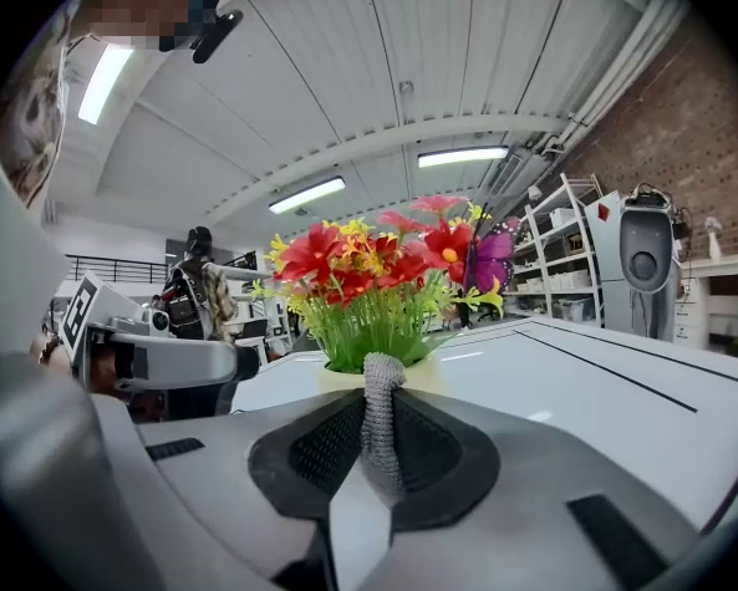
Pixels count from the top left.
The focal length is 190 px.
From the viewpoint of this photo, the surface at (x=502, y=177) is 2.652 metres away.
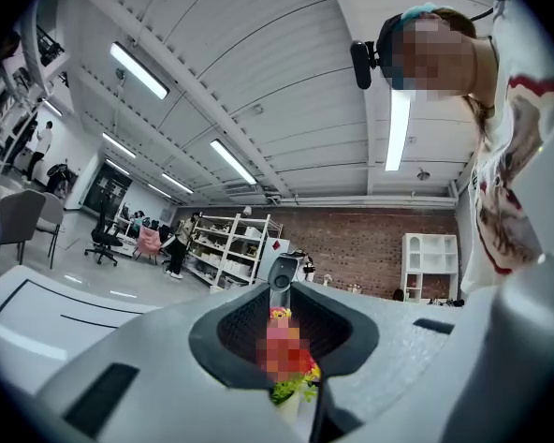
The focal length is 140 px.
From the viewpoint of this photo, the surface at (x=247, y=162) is 3.090 metres away.
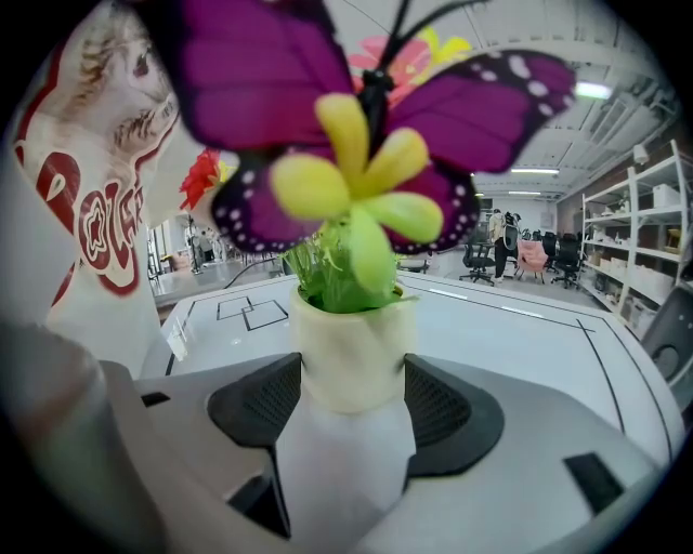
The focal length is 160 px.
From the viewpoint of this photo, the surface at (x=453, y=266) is 3.881 metres away.
